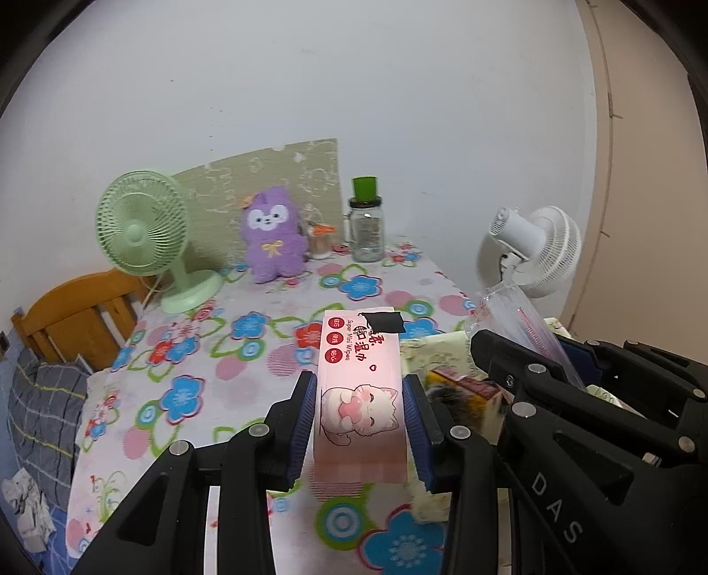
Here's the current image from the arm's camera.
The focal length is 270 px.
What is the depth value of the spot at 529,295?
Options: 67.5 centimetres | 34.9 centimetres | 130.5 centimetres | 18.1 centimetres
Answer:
67.5 centimetres
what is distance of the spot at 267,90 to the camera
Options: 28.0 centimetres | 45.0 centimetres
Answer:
45.0 centimetres
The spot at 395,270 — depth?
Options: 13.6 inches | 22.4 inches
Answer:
22.4 inches
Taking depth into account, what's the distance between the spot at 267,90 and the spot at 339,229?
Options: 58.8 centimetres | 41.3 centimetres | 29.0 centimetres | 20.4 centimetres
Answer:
41.3 centimetres
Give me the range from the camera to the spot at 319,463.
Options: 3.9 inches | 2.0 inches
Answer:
3.9 inches
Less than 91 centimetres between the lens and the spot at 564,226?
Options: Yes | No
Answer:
Yes
